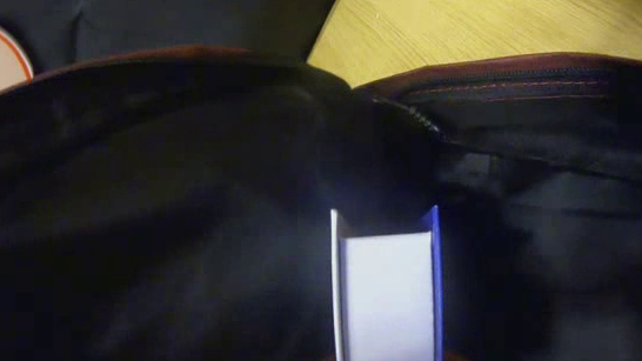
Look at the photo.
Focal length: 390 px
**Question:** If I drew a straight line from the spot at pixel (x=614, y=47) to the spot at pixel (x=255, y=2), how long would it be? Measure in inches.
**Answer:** 15.4 inches.

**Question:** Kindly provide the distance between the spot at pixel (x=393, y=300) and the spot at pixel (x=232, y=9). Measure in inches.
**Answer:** 16.7 inches.

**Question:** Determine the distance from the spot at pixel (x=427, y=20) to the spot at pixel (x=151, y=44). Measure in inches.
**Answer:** 11.5 inches.

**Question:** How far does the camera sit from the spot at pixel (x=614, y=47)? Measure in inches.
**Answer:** 6.4 inches.

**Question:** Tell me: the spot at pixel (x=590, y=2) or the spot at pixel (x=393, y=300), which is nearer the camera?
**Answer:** The spot at pixel (x=393, y=300).

